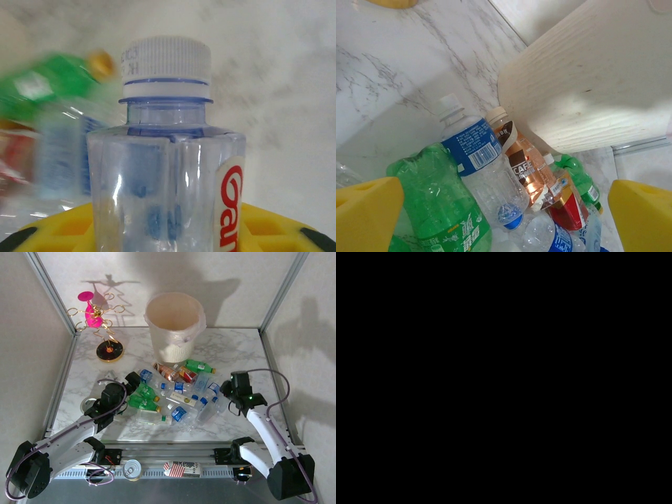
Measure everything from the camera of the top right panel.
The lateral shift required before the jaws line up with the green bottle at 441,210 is 2.1 inches left.
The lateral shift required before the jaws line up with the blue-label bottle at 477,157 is 1.2 inches left.
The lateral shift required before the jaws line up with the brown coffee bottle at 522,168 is 0.9 inches right.
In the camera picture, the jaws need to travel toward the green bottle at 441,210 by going down.
